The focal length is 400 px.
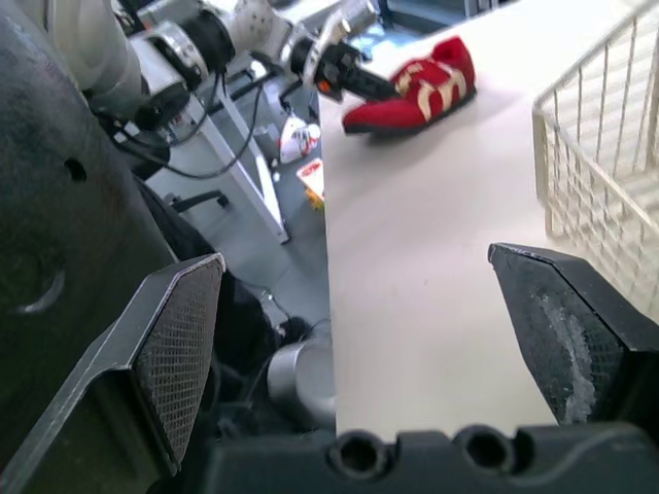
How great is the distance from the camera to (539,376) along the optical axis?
0.08 m

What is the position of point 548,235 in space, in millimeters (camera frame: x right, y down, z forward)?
(156, -7, 286)

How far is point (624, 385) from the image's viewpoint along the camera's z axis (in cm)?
6.1

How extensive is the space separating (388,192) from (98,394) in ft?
1.14

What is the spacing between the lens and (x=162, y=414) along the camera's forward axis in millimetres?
66

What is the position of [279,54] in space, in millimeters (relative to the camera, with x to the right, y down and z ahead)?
(-56, -214, 453)

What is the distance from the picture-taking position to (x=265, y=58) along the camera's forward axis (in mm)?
460

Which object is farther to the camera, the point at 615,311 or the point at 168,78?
the point at 168,78

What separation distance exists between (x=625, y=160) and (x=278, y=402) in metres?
0.38

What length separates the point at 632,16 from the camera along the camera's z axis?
19.6 cm

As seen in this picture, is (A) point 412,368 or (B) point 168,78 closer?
(A) point 412,368

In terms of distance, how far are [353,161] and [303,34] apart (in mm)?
152

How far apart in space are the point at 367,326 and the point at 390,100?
262mm

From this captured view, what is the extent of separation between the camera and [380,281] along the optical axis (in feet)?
1.04

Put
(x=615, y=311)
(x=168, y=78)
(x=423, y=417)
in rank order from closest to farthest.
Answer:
(x=615, y=311), (x=423, y=417), (x=168, y=78)

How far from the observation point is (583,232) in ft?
0.85

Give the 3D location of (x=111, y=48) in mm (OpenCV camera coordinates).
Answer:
(-167, -151, 310)

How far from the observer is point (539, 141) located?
23.0 centimetres

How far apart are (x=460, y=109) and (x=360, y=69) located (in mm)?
119

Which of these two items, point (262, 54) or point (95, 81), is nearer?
point (95, 81)

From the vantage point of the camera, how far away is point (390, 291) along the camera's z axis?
0.31 metres

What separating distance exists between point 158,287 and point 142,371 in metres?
0.02

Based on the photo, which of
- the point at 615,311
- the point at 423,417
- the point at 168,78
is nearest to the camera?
the point at 615,311
